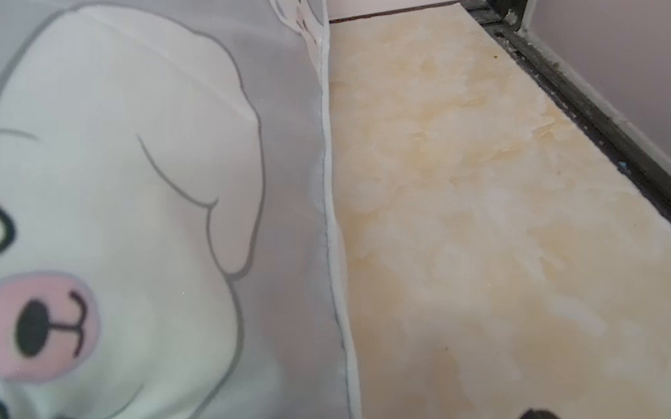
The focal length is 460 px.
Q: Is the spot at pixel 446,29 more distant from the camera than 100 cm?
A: no
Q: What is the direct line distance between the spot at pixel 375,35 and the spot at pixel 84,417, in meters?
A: about 0.397 m
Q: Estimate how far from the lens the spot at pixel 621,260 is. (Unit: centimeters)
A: about 25.1 cm
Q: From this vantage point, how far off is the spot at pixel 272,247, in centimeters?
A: about 13.7 cm
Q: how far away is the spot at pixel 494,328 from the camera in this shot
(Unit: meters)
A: about 0.226 m
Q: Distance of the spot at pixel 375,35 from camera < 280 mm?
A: no
